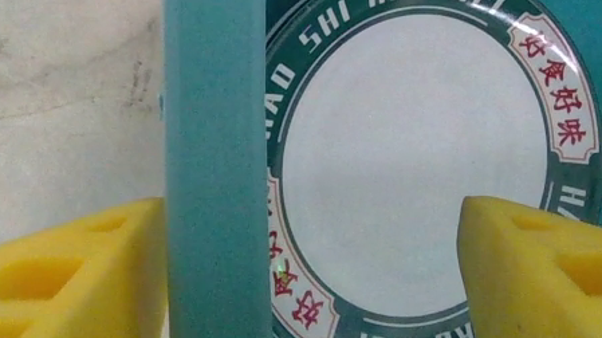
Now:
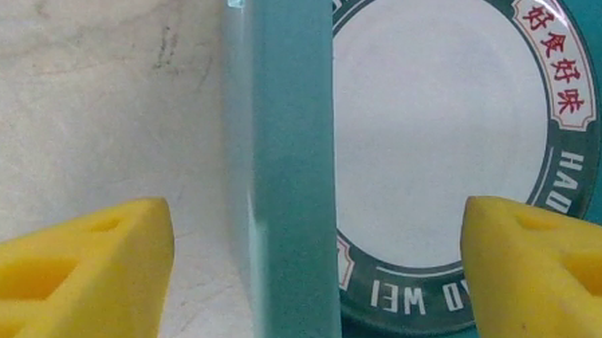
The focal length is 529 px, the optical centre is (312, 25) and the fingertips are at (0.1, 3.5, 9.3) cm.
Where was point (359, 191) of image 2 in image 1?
[344, 237]
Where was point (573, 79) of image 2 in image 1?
[574, 109]
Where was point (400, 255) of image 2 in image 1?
[389, 304]
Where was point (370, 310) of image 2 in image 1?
out of view
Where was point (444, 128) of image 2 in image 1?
[435, 165]
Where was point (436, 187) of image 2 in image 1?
[427, 229]
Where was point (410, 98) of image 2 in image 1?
[398, 135]
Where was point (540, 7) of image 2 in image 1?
[538, 33]
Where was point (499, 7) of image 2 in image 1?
[493, 34]
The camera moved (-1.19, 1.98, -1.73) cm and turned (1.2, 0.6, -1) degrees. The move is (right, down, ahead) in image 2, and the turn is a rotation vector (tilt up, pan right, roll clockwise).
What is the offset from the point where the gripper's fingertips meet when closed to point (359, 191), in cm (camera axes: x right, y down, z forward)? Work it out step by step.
Match in image 1: (344, 237)
Lens distortion: small
Without the rotation = (344, 237) rotated by (-1.2, -0.6, 1) degrees = (335, 250)
Parallax in y = 250 − 191 = 59 px
Pixels from centre = 250 − 25 = 225 px
Depth = (focal length × move down − pixels from centre × move ahead) ÷ parallax = (529 × 1.98 − 225 × (-1.73)) ÷ 59 = (1047.42 − (-389.25)) ÷ 59 = 1436.67 ÷ 59 = 24.4 cm
Right of the camera = (x − centre x) × depth ÷ focal length = (359 − 312) × 24.4 ÷ 529 = 2.2 cm
Down from the camera = (y − centre y) × depth ÷ focal length = (191 − 25) × 24.4 ÷ 529 = 7.7 cm
Offset = (right, down, depth) − fingertips = (2.2, 7.7, 24.4) − (0.1, 3.5, 9.3) = (2.1, 4.2, 15.1) cm
Would closing now pinch that exact spot? no
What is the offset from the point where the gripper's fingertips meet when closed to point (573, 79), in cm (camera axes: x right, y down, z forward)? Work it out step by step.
Match in image 1: (574, 109)
Lens distortion: small
Without the rotation = (574, 109) rotated by (-1.2, -0.6, 1) degrees = (566, 124)
Parallax in y = 124 − 79 = 45 px
Pixels from centre = 124 − 25 = 99 px
Depth = (focal length × move down − pixels from centre × move ahead) ÷ parallax = (529 × 1.98 − 99 × (-1.73)) ÷ 45 = (1047.42 − (-171.27)) ÷ 45 = 1218.69 ÷ 45 = 27.1 cm
Right of the camera = (x − centre x) × depth ÷ focal length = (573 − 312) × 27.1 ÷ 529 = 13.4 cm
Down from the camera = (y − centre y) × depth ÷ focal length = (79 − 25) × 27.1 ÷ 529 = 2.8 cm
Offset = (right, down, depth) − fingertips = (13.4, 2.8, 27.1) − (0.1, 3.5, 9.3) = (13.3, -0.7, 17.8) cm
Would closing now pinch that exact spot? no
